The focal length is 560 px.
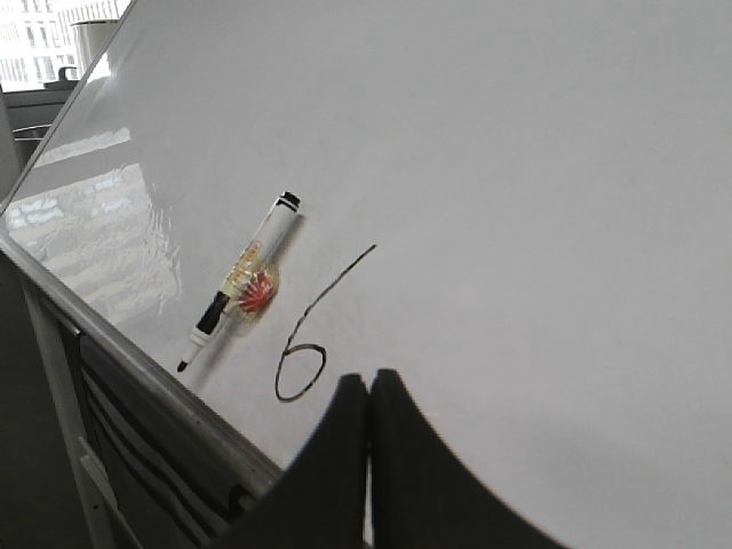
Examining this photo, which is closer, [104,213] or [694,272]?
[694,272]

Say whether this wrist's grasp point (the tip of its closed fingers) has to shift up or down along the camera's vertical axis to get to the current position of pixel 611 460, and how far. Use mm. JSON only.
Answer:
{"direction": "down", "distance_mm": 45}

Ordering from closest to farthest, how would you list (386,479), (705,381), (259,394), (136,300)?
(386,479) → (705,381) → (259,394) → (136,300)

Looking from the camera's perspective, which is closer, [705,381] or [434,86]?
[705,381]

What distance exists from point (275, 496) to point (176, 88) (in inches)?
25.76

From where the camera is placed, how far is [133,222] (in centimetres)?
57.4

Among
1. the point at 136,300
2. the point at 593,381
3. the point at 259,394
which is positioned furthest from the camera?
the point at 136,300

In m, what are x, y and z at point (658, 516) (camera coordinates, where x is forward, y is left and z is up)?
(0.203, -0.103, -0.091)

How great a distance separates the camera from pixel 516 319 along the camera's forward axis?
272 millimetres

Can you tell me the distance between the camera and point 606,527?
211 mm

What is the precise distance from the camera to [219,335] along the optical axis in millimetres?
405

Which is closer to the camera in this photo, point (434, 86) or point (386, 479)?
point (386, 479)

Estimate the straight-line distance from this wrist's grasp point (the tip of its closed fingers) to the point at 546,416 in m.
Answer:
0.152

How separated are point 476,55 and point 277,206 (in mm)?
167

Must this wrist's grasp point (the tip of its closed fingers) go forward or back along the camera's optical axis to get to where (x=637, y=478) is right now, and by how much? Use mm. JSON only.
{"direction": "forward", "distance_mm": 95}

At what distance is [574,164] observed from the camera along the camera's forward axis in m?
0.291

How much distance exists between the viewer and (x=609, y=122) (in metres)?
0.287

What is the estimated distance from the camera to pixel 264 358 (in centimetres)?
36.5

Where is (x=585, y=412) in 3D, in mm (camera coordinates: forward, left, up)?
(234, -89, -62)

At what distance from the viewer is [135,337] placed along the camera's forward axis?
1.558 feet

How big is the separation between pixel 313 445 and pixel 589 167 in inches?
9.66

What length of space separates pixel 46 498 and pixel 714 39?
1.072 metres

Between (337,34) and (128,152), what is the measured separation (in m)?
0.314

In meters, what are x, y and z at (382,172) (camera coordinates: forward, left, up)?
(0.379, -0.008, 0.061)

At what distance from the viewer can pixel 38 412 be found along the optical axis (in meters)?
0.869

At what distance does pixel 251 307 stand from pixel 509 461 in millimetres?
205

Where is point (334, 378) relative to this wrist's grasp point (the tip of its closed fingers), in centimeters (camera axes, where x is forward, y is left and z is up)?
(20.5, 2.1, -3.5)
